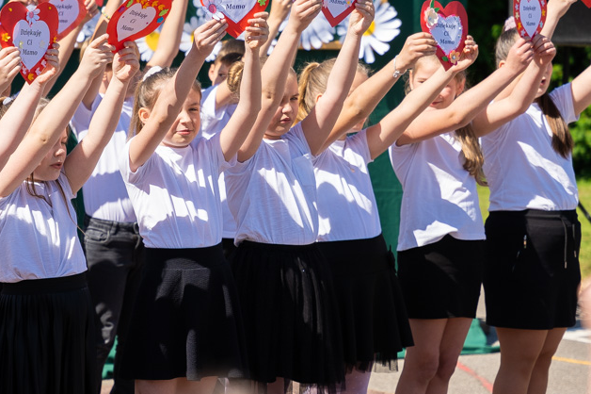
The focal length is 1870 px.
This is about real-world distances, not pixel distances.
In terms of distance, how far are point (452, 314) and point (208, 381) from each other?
125 cm

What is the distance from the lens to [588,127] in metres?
30.1

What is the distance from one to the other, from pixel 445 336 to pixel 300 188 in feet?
3.59

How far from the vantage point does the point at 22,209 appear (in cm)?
595

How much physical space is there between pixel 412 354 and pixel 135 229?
171cm

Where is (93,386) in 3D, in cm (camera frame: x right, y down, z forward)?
(-66, 62, 611)

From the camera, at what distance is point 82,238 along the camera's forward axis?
400 inches

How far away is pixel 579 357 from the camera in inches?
457

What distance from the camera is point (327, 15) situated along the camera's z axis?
23.6ft

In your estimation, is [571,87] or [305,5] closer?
[305,5]

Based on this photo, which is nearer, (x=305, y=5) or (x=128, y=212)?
(x=305, y=5)

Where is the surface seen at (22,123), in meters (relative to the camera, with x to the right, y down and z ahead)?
(-0.80, -0.21, 5.45)

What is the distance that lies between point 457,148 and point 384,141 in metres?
0.43

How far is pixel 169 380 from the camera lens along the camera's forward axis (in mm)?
6340

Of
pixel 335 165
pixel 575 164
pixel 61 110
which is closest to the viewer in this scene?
pixel 61 110

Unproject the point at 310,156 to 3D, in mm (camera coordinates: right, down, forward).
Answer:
(54, -148, 6920)

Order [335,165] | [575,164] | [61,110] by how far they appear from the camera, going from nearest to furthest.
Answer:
[61,110], [335,165], [575,164]

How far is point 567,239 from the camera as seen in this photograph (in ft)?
24.3

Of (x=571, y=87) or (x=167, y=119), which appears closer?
(x=167, y=119)

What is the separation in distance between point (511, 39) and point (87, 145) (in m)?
2.39

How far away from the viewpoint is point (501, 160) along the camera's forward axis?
7.64m

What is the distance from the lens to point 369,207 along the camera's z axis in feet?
23.5

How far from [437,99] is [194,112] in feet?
4.92
